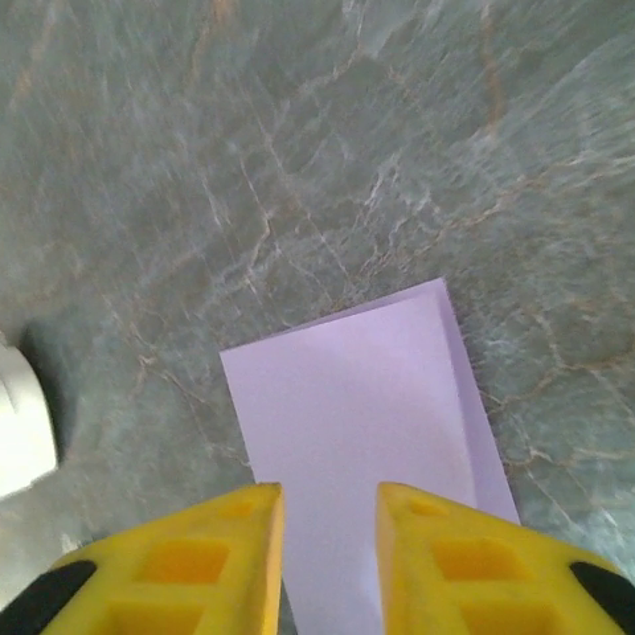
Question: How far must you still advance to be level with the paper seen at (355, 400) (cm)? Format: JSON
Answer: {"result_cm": 5.8}

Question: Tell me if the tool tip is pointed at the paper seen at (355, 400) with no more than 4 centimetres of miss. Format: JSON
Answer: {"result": true}

